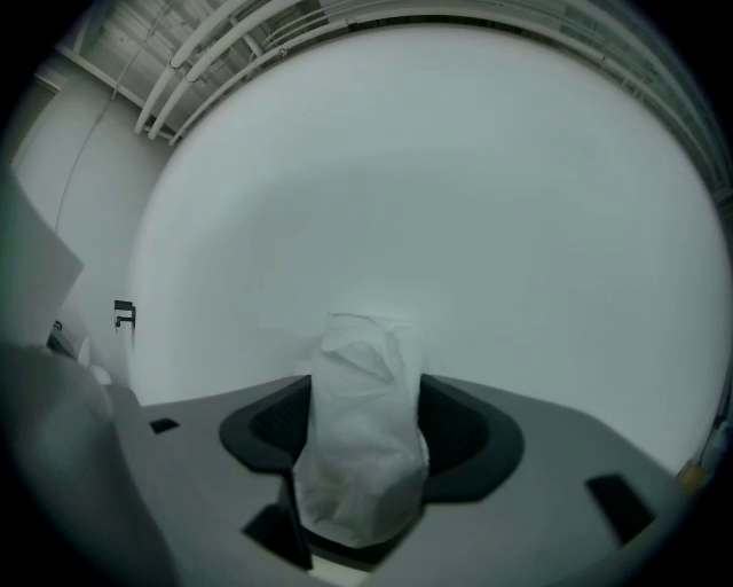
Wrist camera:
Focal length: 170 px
Question: Estimate the distance that separates the roll @ (x=360, y=441) and point (x=369, y=294).
Answer: 9.4 cm

Question: From the camera's point of view, is the roll @ (x=360, y=441) more than 20 cm away?
Answer: Nope

Question: Which lies at a shorter distance from the camera: point (x=502, y=224) or point (x=213, y=253)?
Answer: Point (x=502, y=224)

